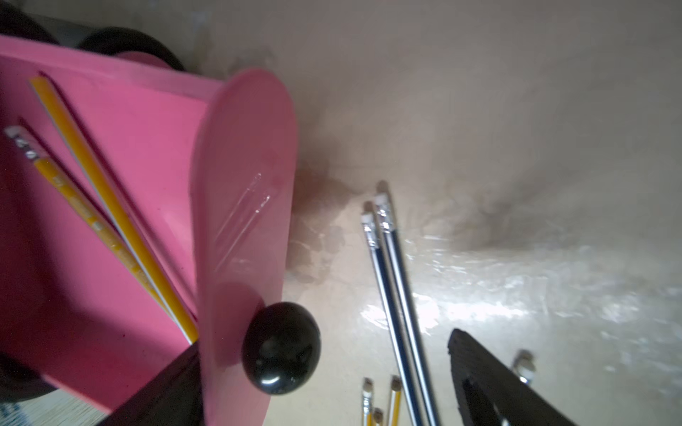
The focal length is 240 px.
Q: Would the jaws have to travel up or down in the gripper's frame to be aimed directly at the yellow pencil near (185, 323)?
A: Move down.
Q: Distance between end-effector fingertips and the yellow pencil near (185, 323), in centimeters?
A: The gap is 11.0 centimeters.
